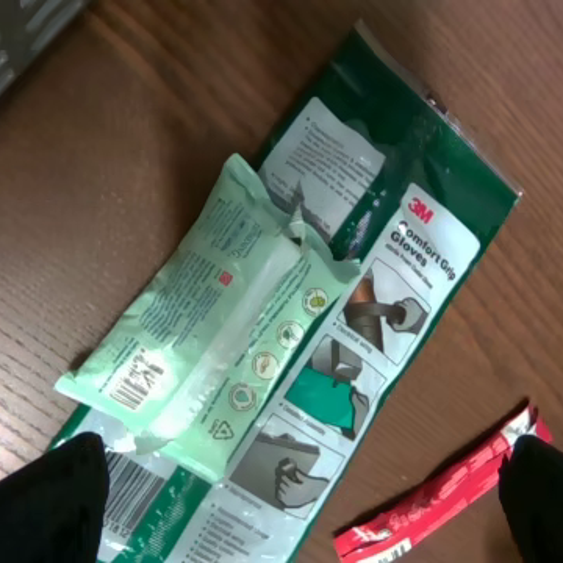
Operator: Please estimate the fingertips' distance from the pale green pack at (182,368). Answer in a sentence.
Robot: The pale green pack at (182,368) is located 132 mm from the end effector's fingertips.
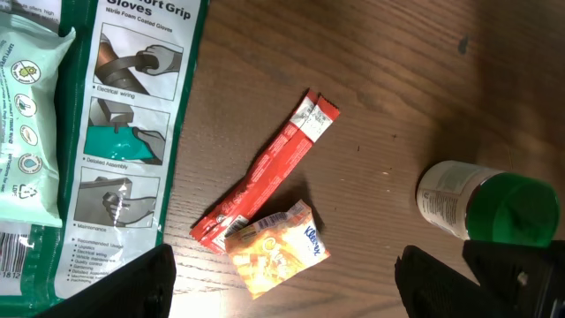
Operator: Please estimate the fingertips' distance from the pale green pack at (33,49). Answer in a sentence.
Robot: The pale green pack at (33,49) is located 179 mm from the end effector's fingertips.
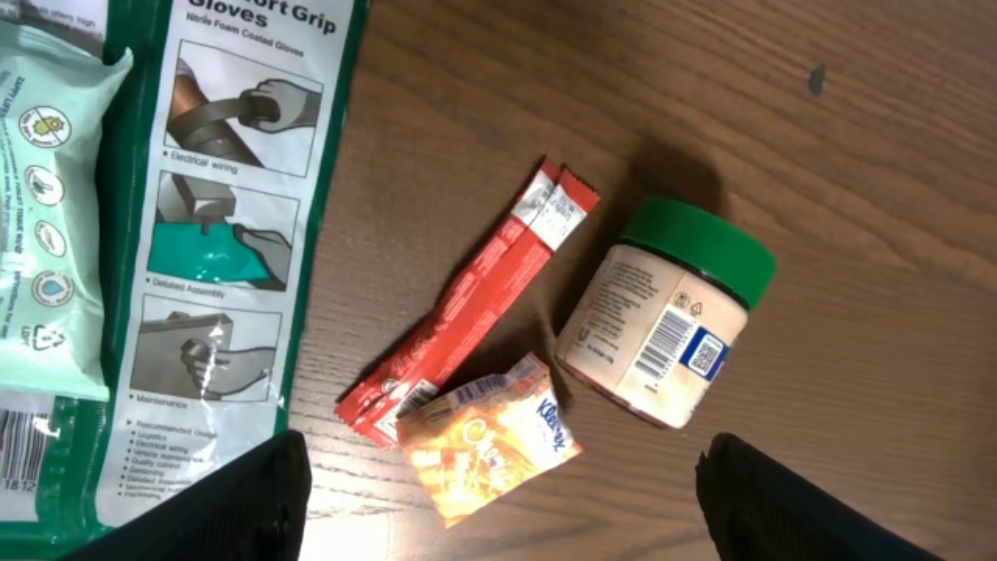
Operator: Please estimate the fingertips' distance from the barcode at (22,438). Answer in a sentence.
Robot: The barcode at (22,438) is located 207 mm from the end effector's fingertips.
